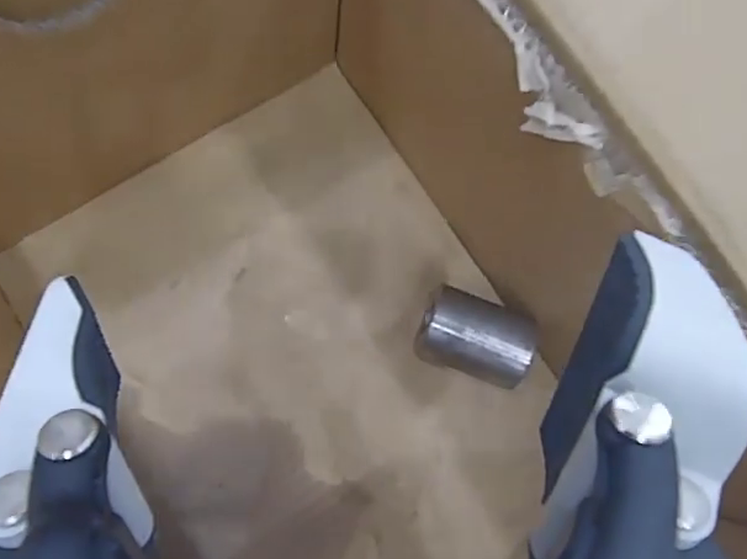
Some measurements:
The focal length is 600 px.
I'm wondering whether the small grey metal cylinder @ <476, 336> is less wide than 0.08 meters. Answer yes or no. yes
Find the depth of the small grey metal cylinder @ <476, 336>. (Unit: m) As far as I can tell, the small grey metal cylinder @ <476, 336> is 0.285 meters from the camera.
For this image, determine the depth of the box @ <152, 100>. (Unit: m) The range from the camera to the box @ <152, 100> is 0.275 meters.
